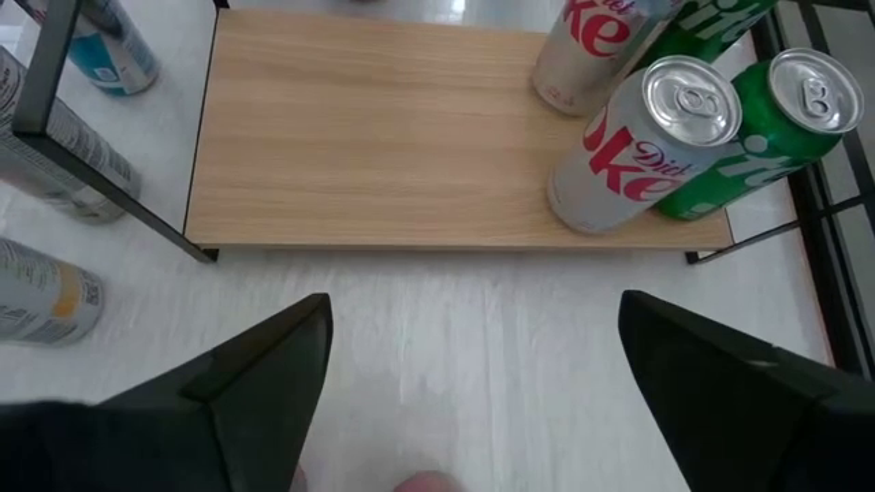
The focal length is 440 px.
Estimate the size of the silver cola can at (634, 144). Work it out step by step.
Actual span ≈ 12.2 cm
Edge pixels: (550, 200), (727, 84)
Apparent span = √((727 − 550)² + (200 − 84)²) = 212 px
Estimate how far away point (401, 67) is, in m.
0.35
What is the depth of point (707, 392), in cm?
7.7
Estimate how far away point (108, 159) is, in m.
0.29
